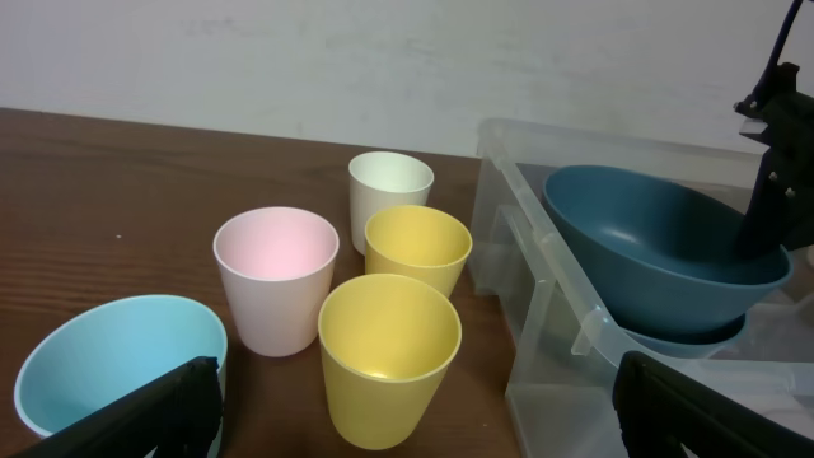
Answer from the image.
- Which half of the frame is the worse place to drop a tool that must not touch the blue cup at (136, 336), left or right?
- Left.
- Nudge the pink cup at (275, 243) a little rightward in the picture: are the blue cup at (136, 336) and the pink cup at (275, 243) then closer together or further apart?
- Further apart.
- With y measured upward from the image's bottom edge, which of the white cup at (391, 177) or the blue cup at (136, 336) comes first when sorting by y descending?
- The white cup.
